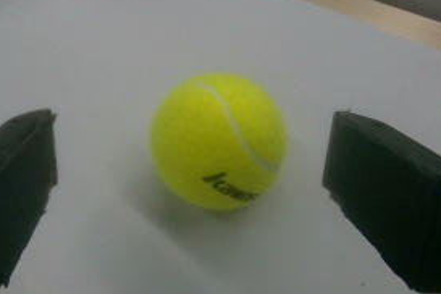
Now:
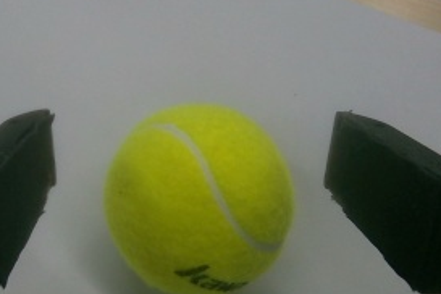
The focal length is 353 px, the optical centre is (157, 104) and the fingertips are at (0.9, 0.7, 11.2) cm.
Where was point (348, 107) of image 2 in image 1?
[346, 107]
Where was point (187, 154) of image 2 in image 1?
[213, 98]
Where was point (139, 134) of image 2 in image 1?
[178, 90]
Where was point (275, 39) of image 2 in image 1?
[280, 44]
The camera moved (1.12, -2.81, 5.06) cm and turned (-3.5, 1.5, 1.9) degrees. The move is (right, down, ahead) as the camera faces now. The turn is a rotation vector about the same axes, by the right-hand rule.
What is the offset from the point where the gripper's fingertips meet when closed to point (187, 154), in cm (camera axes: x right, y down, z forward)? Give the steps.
Same point in image 1: (213, 98)
Lens distortion: small
Corrected for the turn = (213, 98) rotated by (3.5, -1.5, -1.9) degrees = (203, 75)
Disparity in y = 75 − 154 = -79 px
Pixels from centre = 75 − 104 = -29 px
Depth = (focal length × move down − pixels from centre × move ahead) / disparity = (353 × (-2.81) − (-29) × 5.06) / (-79) = (-991.93 − (-146.74)) / (-79) = -845.19 / (-79) = 10.7 cm
Right of the camera = (x − centre x) × depth / focal length = (187 − 157) × 10.7 / 353 = 0.9 cm
Down from the camera = (y − centre y) × depth / focal length = (154 − 104) × 10.7 / 353 = 1.5 cm
From the fingertips = (right, down, depth) − fingertips = (0.9, 1.5, 10.7) − (0.9, 0.7, 11.2) = (0.0, 0.8, -0.5) cm
Is that point where the fingertips would close? yes
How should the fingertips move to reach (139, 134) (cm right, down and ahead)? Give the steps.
Same point in image 1: (178, 90)
Lens distortion: small
Corrected for the turn = (178, 90) rotated by (3.5, -1.5, -1.9) degrees = (168, 68)
Disparity in y = 68 − 134 = -66 px
Pixels from centre = 68 − 104 = -36 px
Depth = (focal length × move down − pixels from centre × move ahead) / disparity = (353 × (-2.81) − (-36) × 5.06) / (-66) = (-991.93 − (-182.16)) / (-66) = -809.77 / (-66) = 12.3 cm
Right of the camera = (x − centre x) × depth / focal length = (139 − 157) × 12.3 / 353 = -0.6 cm
Down from the camera = (y − centre y) × depth / focal length = (134 − 104) × 12.3 / 353 = 1.0 cm
From the fingertips = (right, down, depth) − fingertips = (-0.6, 1.0, 12.3) − (0.9, 0.7, 11.2) = (-1.5, 0.3, 1.1) cm
Is that point where the fingertips would close? maybe
